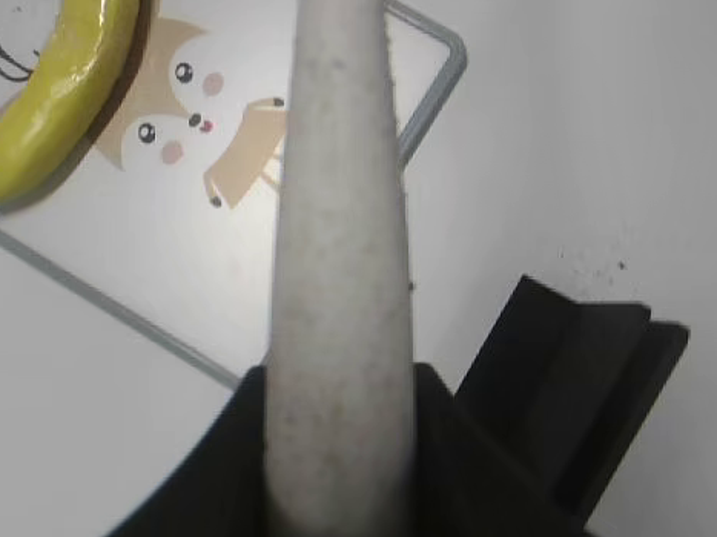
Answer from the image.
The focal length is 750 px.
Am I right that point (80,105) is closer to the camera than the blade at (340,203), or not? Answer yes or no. no
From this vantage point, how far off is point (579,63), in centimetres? ~39.3 cm
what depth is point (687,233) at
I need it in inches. ~15.2 in
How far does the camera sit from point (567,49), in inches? ~15.5 in
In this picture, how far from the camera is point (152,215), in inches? ~16.1 in
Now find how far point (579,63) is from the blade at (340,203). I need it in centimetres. ~33.7 cm
